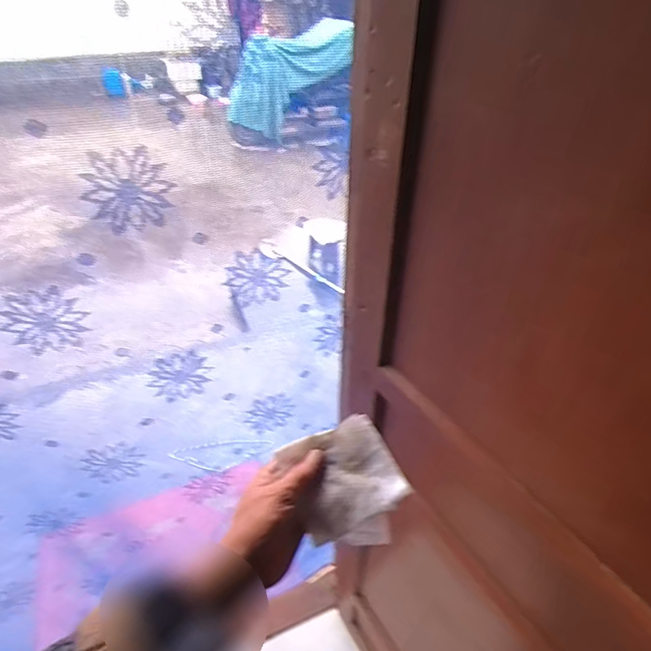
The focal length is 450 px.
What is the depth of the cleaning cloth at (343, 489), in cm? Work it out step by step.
Opposite edges: (325, 430), (377, 546)
Physical size ≈ 10.5 cm
Apparent size = sqrt((377 - 325)^2 + (546 - 430)^2) = 127 px
Distance from the camera = focal length * physical size / apparent size = 450 * 10.5 / 127 = 37.2 cm
